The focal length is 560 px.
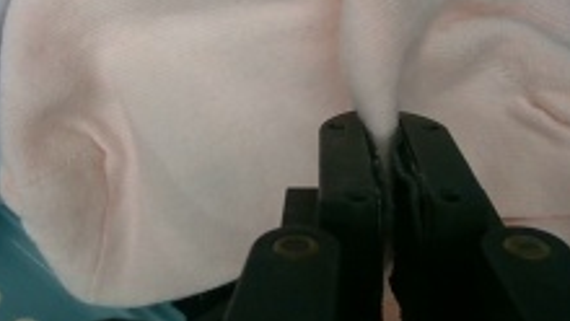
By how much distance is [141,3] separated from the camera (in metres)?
0.10

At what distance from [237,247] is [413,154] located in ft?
0.13

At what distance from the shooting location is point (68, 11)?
118 mm

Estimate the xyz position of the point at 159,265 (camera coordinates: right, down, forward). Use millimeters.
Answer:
(-24, 20, 114)

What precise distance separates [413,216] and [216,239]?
0.04 meters

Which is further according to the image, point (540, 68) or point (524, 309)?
point (540, 68)

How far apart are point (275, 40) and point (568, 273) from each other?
5.9 cm

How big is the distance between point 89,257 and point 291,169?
1.95 inches

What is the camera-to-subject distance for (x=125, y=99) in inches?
4.23

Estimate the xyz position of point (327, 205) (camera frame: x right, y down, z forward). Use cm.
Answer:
(0.6, 0.6, 8.0)

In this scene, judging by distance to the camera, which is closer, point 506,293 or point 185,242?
point 506,293

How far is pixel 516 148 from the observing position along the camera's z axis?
0.317 feet

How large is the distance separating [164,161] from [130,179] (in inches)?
0.47

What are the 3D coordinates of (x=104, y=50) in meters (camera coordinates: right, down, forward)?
(-0.032, -0.020, 0.102)

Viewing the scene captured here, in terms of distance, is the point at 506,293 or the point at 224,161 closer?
the point at 506,293

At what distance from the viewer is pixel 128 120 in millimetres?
110

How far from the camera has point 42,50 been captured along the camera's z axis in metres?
0.12

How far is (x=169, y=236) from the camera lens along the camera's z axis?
0.11 meters

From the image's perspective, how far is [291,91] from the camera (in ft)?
0.33

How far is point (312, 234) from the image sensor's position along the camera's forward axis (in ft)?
0.25
